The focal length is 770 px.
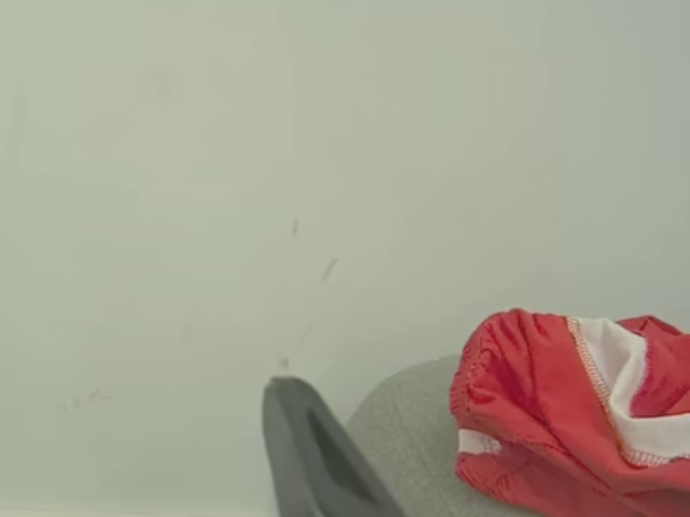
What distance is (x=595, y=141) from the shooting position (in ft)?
2.25

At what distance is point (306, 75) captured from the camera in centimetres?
63.5

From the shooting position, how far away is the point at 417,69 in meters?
0.65

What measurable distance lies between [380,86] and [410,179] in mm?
78

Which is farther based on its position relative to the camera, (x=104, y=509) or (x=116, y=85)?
(x=104, y=509)

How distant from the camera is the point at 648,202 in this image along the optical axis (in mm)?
709

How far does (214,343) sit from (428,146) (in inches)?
9.49

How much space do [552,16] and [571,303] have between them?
0.762 ft

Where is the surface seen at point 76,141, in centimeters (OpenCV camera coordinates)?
(-21.7, -10.0, 61.7)

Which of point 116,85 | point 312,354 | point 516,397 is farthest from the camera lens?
point 312,354

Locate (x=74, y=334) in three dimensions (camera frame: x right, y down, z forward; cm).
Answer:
(-24.1, 6.4, 66.3)

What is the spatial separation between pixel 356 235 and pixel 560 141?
17.0 centimetres

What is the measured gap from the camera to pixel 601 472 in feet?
1.20

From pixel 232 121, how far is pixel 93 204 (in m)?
0.13

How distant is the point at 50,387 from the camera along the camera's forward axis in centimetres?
67.3

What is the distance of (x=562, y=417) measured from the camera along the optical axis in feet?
1.29

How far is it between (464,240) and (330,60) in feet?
0.61

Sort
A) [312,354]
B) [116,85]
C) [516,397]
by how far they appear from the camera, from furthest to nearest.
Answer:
[312,354], [116,85], [516,397]

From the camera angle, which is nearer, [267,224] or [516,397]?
[516,397]

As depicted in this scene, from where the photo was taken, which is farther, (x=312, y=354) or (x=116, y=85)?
(x=312, y=354)

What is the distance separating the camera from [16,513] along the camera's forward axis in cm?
70.4

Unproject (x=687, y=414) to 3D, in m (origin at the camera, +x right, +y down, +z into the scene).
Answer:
(0.144, 0.069, 0.365)

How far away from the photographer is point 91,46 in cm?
60.0
